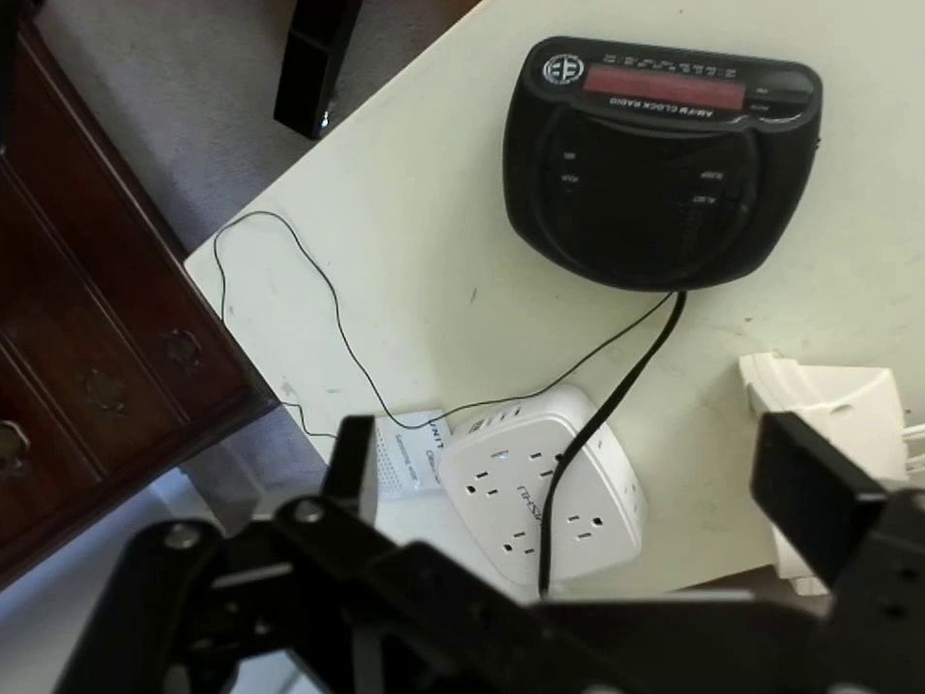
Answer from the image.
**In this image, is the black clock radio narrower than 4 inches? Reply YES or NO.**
NO

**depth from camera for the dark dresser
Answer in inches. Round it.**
46 inches

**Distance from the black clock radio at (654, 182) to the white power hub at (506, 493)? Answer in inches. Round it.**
8 inches

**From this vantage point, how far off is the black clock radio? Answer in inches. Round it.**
12 inches

